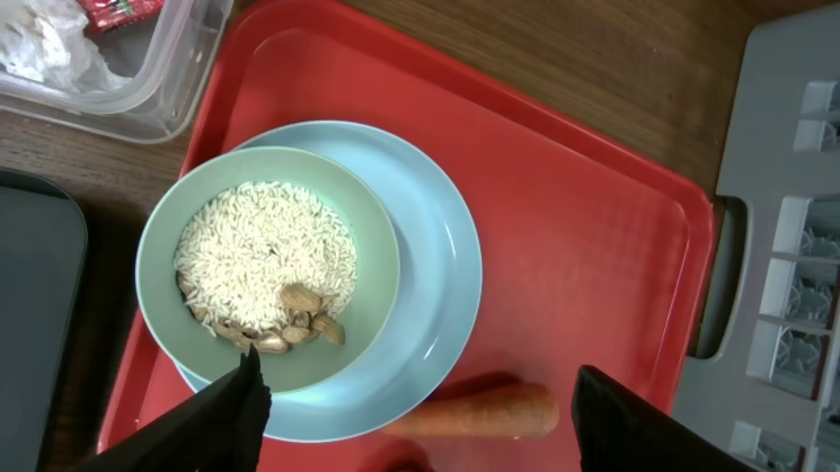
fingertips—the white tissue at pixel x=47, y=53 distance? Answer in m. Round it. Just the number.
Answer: 0.21
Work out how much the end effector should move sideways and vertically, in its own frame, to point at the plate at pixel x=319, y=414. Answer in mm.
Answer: left: 61, down: 137
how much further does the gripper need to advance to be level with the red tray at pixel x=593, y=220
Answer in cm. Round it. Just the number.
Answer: 24
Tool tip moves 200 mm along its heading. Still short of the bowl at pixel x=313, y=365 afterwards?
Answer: No.
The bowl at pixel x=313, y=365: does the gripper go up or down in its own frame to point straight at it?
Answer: down
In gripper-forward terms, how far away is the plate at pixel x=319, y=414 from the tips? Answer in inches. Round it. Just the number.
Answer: 4
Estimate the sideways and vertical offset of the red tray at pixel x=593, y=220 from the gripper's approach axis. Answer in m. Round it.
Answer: right: 0.14, down: 0.06
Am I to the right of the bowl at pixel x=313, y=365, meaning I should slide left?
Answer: Yes.
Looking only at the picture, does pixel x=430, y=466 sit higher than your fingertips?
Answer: No.
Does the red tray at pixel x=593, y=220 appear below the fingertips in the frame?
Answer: No.
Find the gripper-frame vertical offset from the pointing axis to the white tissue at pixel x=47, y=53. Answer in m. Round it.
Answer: up: 0.06
